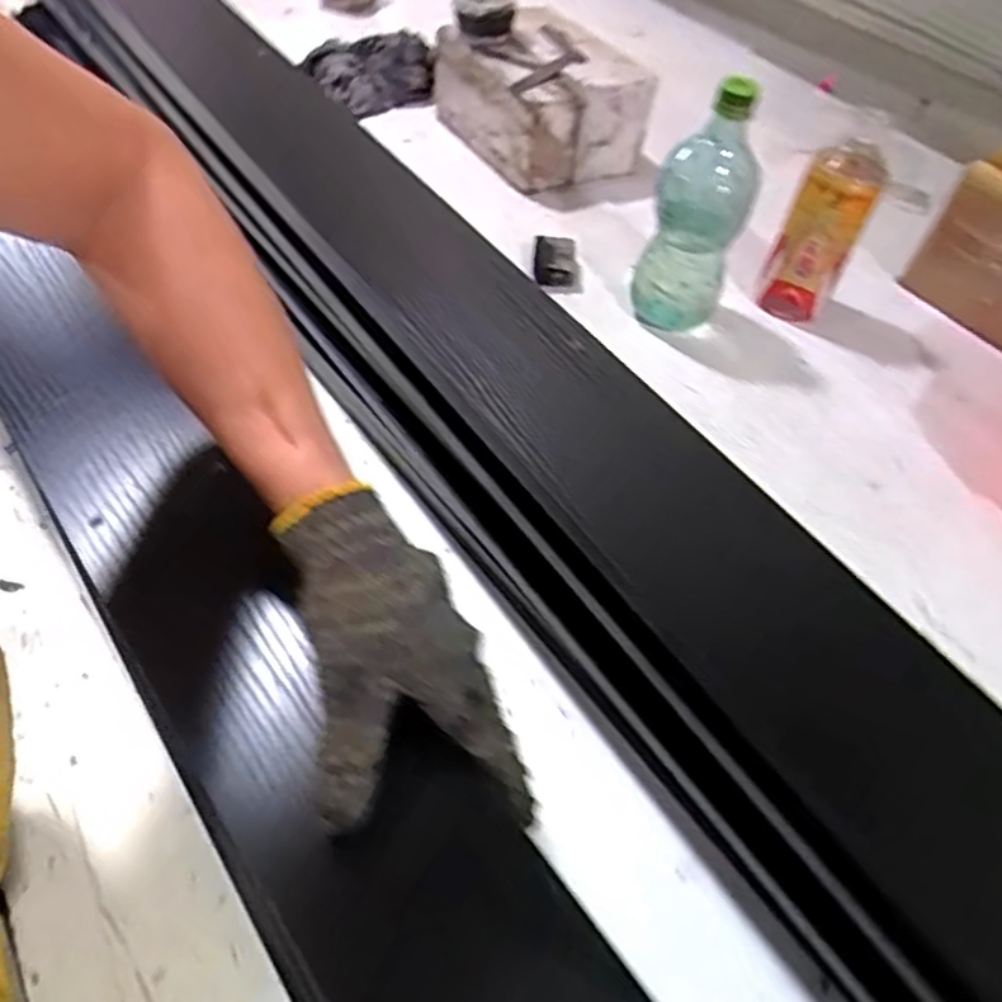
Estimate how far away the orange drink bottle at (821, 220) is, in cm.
68.4
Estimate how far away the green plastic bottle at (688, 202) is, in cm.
64.6
